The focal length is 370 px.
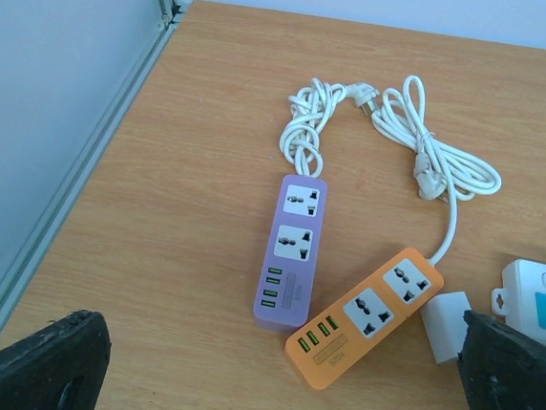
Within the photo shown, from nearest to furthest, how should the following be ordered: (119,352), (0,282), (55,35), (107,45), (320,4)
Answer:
(119,352) → (0,282) → (55,35) → (107,45) → (320,4)

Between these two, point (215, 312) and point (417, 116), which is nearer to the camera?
point (215, 312)

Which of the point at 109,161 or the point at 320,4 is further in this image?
the point at 320,4

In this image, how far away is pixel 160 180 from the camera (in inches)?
17.20

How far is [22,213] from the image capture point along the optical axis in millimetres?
417

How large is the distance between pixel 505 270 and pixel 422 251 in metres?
0.081

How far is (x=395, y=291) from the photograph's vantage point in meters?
0.338

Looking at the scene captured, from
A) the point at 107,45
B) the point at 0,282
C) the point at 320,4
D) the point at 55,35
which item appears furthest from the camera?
the point at 320,4

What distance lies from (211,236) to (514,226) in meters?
0.334

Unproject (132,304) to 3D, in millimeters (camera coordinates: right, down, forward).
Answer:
(-136, 96, 362)

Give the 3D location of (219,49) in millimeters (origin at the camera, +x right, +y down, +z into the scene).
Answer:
(-81, -235, 562)

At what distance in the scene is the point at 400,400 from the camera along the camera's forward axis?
1.049 ft

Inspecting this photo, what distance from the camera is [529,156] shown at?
461mm

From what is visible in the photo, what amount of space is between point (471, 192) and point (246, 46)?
0.379 meters

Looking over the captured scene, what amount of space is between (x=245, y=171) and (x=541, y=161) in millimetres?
369

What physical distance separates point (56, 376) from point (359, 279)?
329 millimetres

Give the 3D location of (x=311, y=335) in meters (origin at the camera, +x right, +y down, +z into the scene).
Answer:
(0.033, 0.112, 0.319)

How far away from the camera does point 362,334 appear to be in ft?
1.045

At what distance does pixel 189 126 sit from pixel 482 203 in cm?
36.7

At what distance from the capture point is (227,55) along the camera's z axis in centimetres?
55.4

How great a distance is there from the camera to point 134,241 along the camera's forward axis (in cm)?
39.6

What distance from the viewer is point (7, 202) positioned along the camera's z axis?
1.297ft

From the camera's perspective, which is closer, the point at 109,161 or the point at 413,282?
the point at 413,282
